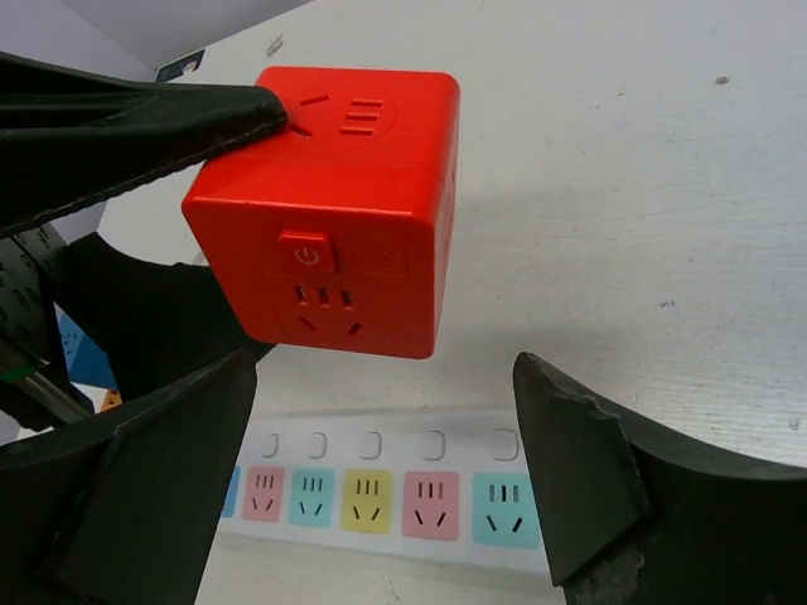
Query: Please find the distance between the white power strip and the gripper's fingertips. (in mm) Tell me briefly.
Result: Roughly 160 mm.
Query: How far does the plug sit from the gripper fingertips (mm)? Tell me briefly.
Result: Approximately 59 mm.
